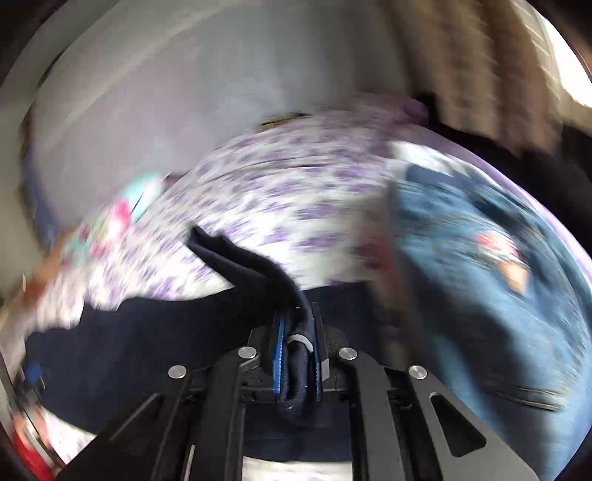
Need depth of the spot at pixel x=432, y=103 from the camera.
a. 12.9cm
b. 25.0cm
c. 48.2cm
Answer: c
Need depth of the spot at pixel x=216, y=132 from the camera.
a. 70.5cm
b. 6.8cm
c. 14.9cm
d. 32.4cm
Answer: a
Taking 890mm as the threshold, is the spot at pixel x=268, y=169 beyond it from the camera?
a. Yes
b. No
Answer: b
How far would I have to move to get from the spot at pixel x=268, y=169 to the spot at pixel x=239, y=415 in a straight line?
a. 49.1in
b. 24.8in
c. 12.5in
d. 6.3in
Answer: b
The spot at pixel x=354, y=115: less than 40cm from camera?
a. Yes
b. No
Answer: b
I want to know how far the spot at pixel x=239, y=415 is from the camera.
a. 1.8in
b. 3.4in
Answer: a
